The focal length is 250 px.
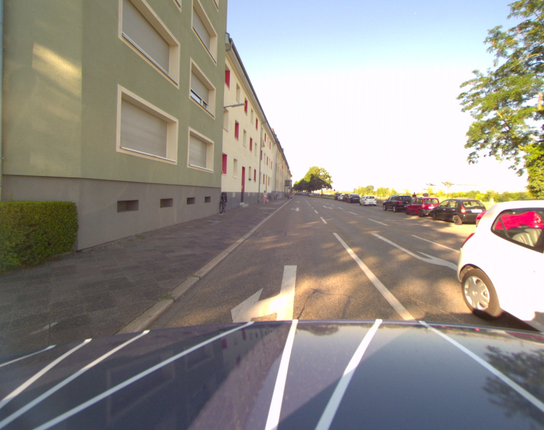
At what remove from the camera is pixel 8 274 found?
445 cm

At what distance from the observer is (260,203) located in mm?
29632

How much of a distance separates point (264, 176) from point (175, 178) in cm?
2597

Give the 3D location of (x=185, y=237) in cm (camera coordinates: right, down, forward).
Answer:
(-285, 72, 876)

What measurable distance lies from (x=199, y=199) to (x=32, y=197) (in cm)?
705

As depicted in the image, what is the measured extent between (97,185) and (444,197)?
2813 cm

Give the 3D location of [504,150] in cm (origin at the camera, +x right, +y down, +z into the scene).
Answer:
(1769, -483, 1687)

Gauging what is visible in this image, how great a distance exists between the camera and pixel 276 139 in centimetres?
4220

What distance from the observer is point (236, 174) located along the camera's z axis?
2001 cm

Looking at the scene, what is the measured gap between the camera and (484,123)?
46.0 ft

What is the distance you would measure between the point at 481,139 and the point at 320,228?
1360cm

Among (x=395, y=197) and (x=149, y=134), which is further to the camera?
(x=395, y=197)

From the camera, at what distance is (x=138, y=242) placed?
755 cm

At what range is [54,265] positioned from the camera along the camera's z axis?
212 inches

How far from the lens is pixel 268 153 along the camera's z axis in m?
36.8

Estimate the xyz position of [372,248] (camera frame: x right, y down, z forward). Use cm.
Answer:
(299, 99, 710)

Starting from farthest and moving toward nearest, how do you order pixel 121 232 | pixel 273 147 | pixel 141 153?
pixel 273 147 > pixel 141 153 > pixel 121 232

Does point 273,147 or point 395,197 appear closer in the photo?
point 395,197

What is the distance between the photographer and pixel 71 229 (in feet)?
17.8

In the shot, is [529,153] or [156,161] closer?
[156,161]

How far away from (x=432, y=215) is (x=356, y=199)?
25.0m

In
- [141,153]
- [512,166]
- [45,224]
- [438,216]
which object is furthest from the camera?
[512,166]

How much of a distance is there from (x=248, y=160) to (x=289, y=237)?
16053mm
